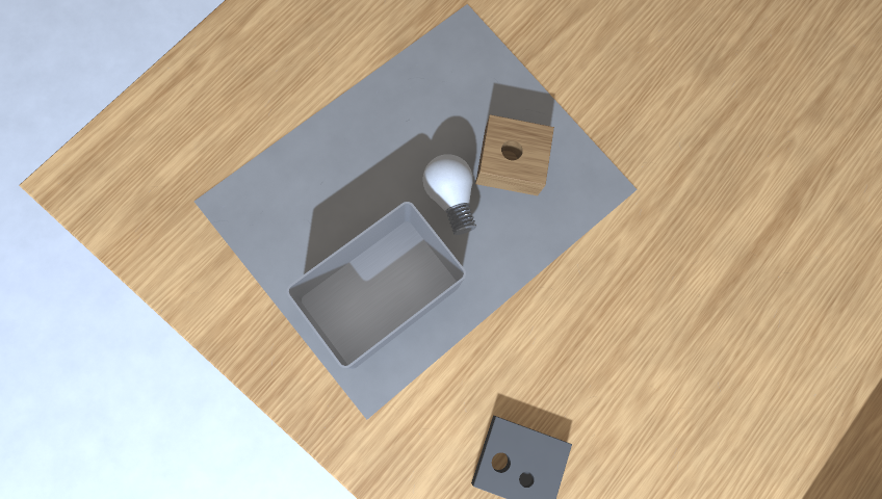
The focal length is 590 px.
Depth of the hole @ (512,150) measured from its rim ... 2.9 cm
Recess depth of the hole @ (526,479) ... 1.0 cm
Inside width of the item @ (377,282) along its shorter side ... 8.9 cm
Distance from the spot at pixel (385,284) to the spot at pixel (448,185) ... 12.1 cm
